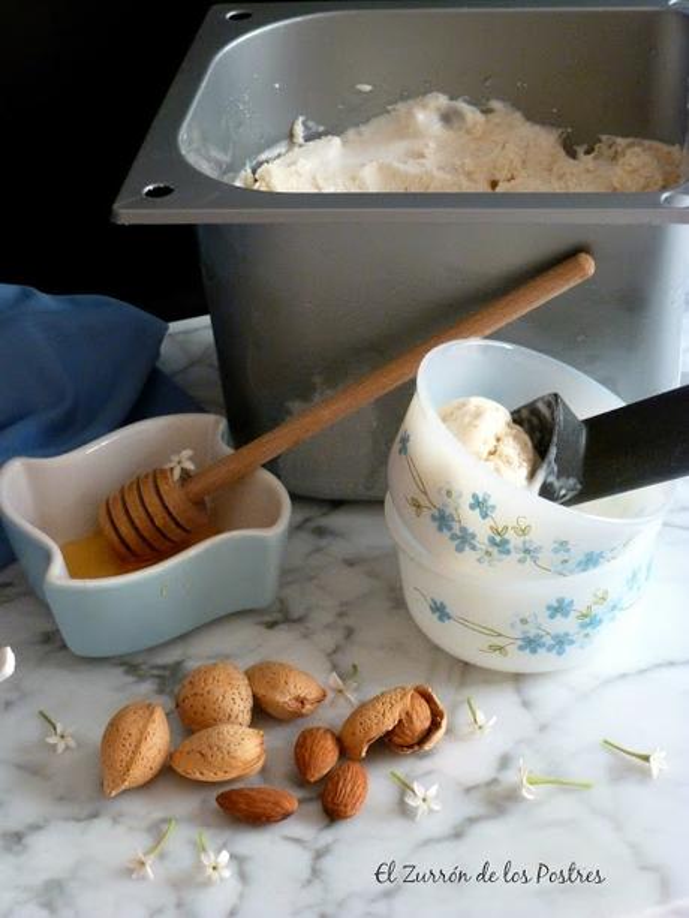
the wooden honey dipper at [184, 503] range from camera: 66.7 centimeters.
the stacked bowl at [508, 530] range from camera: 60.1 centimeters.
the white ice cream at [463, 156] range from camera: 74.9 centimeters.
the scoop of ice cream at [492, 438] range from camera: 61.6 centimeters.
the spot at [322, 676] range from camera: 64.5 centimeters.
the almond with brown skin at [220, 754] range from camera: 60.0 centimeters.
